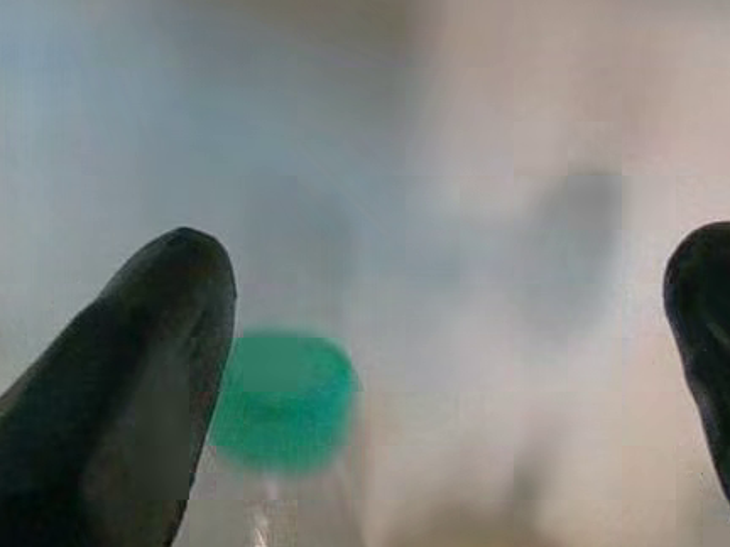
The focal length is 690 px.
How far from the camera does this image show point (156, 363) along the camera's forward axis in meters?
0.073

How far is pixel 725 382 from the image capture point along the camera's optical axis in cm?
7.9

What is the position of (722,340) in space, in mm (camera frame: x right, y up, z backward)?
(43, -8, -80)

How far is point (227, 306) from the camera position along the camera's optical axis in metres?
0.097

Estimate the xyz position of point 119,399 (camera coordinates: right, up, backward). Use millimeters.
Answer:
(-23, -12, -65)

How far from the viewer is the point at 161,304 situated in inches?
3.11

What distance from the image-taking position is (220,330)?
0.093 m

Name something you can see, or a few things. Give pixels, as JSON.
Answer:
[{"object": "green cap", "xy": [284, 400]}]

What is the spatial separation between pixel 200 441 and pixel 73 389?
2.6 centimetres

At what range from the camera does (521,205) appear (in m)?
0.148

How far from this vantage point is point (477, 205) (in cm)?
15.0

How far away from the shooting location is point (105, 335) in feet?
0.233
